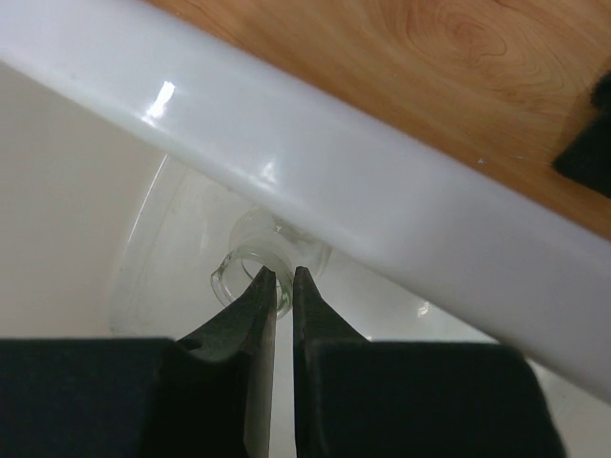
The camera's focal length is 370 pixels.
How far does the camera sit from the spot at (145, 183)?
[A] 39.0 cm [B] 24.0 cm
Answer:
B
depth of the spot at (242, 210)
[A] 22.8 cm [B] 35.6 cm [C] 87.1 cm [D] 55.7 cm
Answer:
A
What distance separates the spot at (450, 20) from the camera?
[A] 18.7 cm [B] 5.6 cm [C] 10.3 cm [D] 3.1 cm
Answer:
A
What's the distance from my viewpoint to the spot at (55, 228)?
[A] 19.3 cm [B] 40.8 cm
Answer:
A
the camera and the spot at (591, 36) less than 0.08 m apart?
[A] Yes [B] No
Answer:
B
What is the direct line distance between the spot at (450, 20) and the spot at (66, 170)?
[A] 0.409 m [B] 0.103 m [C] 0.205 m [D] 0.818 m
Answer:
C
